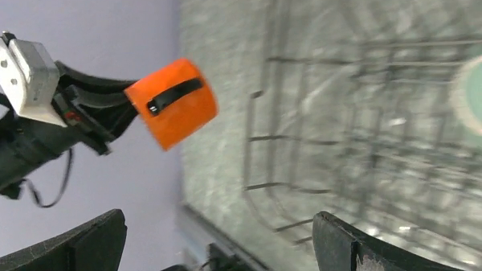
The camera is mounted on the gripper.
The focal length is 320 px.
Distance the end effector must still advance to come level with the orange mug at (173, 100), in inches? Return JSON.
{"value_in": 7.8}
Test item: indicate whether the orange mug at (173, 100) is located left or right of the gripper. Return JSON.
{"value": "left"}
